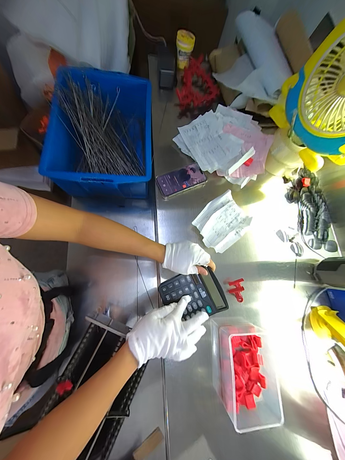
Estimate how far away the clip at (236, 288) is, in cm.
40.1
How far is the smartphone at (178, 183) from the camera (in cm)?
46.0
